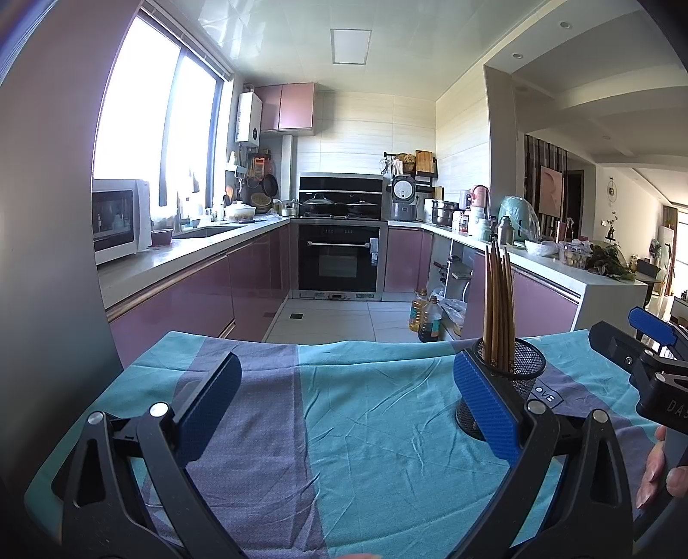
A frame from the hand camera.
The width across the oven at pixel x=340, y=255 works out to 2.7 ft.
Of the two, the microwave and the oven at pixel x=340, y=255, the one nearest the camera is the microwave.
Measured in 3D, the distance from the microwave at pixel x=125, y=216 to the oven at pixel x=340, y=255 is 6.5 ft.
